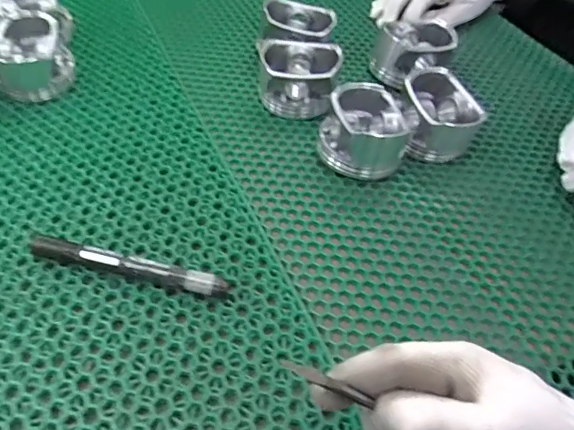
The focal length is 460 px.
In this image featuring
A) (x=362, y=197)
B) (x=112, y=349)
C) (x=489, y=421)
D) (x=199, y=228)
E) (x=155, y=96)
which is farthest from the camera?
(x=155, y=96)

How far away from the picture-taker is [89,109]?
42.1cm

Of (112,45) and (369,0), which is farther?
(369,0)

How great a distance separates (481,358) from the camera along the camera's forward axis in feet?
0.79

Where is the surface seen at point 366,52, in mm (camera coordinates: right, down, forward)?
(88, -184, 537)

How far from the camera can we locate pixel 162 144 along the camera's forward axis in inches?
16.01

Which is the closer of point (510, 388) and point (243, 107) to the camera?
point (510, 388)

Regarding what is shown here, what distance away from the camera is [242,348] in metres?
0.30

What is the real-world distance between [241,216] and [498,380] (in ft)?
0.69

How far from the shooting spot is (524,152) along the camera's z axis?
46.3cm

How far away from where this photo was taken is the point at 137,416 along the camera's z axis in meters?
0.27

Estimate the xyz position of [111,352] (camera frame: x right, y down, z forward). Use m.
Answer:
(-0.115, 0.090, 0.285)

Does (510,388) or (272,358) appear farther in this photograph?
(272,358)

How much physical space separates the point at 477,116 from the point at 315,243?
0.607 feet

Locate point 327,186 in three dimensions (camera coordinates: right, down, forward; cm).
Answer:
(3.4, -2.5, 40.2)

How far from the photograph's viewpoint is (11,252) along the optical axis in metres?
0.32

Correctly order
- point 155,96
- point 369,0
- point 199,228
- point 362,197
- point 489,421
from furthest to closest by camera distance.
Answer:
point 369,0 > point 155,96 > point 362,197 > point 199,228 > point 489,421

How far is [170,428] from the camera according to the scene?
10.43 inches

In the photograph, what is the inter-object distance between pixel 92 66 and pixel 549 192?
0.45 m

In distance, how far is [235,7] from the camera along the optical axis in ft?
1.89

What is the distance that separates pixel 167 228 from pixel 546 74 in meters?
0.45

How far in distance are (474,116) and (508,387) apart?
0.26 meters

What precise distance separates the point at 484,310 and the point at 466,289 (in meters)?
0.02
